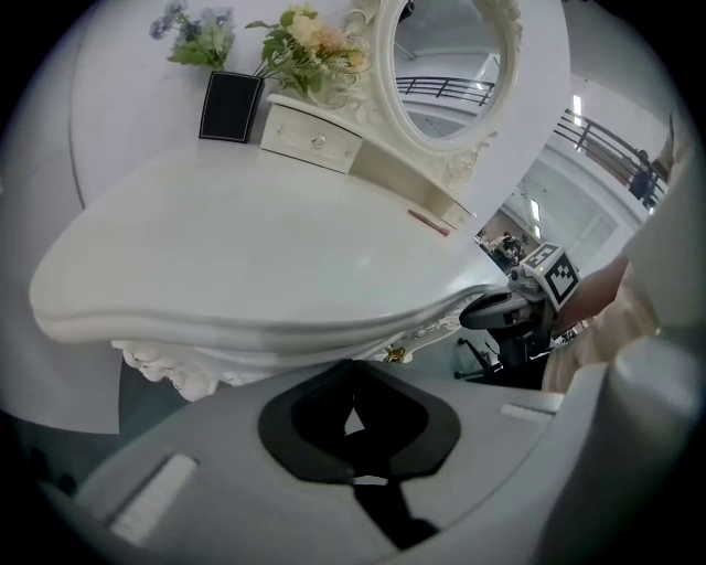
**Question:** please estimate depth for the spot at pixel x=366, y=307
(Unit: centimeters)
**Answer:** 9.4 centimeters

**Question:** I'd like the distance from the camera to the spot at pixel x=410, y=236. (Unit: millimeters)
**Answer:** 221 millimeters

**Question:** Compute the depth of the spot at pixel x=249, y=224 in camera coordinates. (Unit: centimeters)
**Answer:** 9.9 centimeters

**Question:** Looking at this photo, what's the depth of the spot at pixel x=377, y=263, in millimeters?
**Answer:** 136 millimeters

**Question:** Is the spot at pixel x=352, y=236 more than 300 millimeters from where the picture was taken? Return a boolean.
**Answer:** false

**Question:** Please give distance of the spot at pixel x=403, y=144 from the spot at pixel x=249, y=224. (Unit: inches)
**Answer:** 19.6 inches

